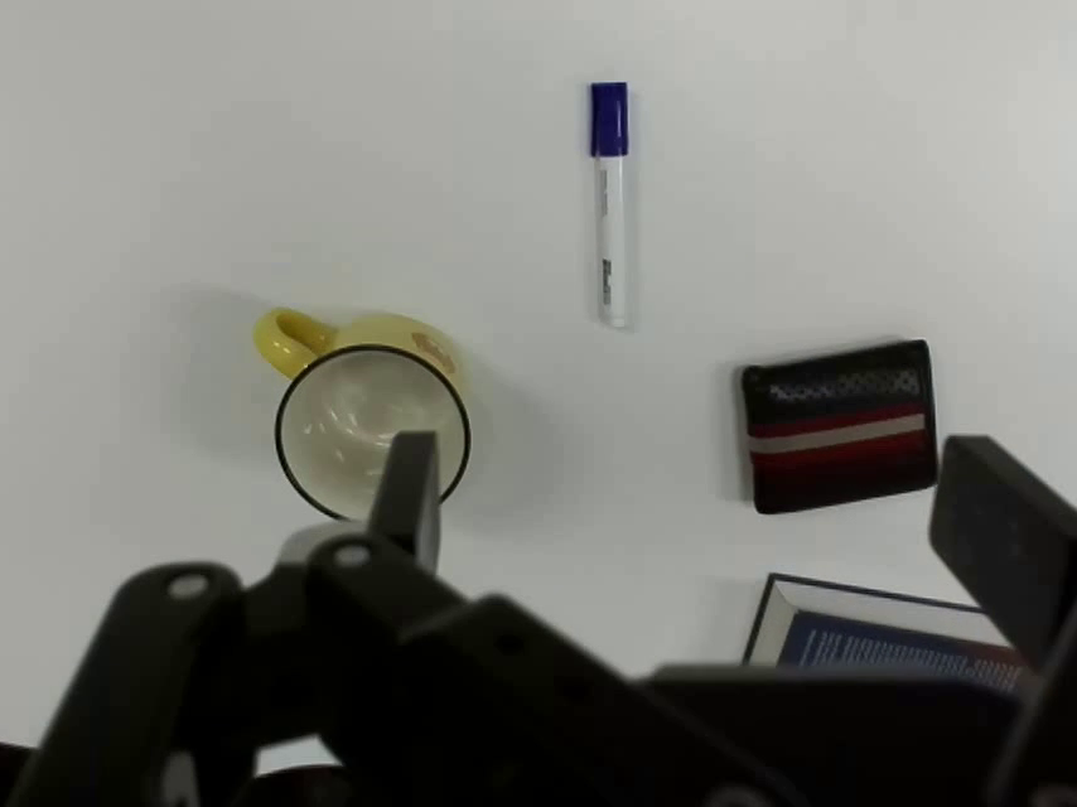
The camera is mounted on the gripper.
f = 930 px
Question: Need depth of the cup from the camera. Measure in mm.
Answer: I'd estimate 505 mm.

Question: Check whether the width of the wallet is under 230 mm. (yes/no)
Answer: Yes.

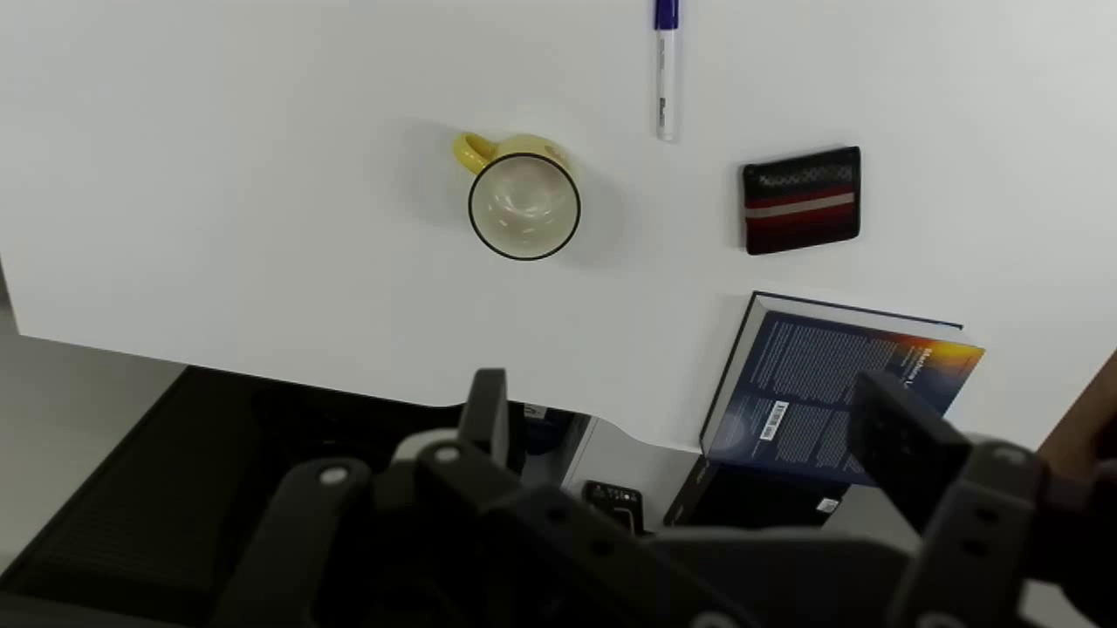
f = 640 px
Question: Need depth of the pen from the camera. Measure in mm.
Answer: I'd estimate 589 mm.

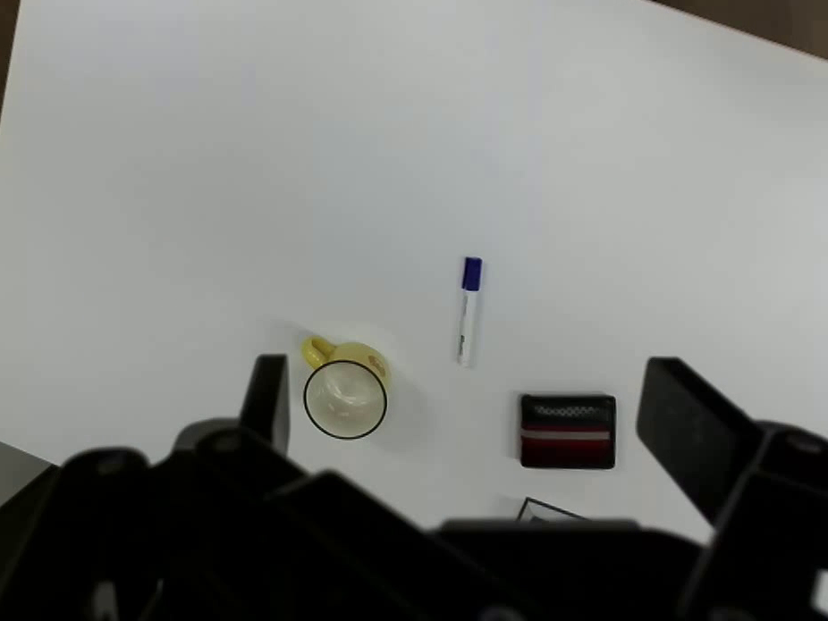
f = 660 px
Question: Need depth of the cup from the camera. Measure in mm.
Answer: I'd estimate 796 mm.

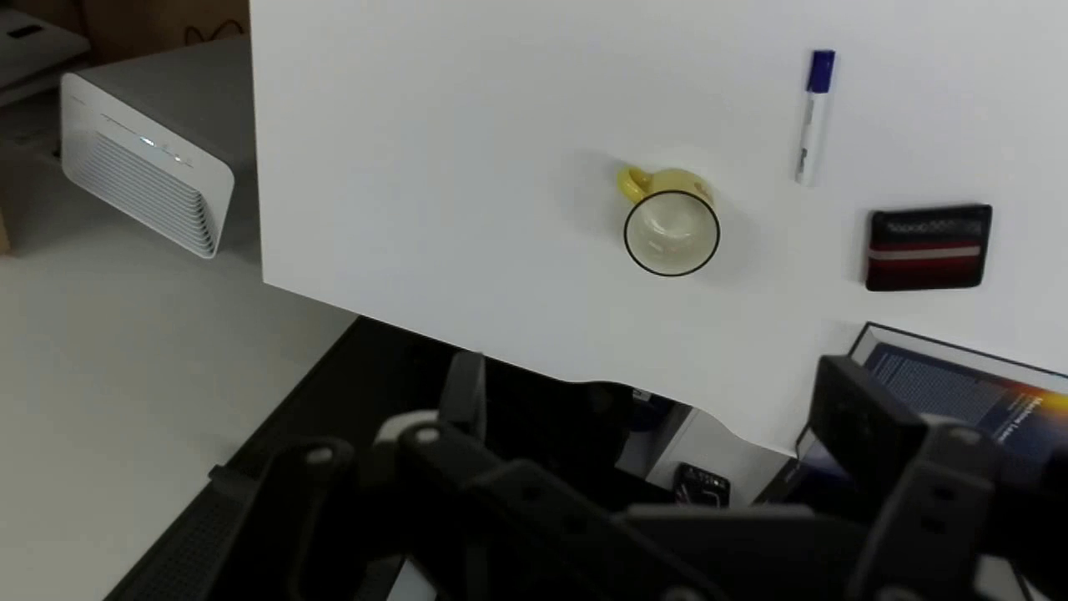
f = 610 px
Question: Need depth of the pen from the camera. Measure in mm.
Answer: I'd estimate 591 mm.

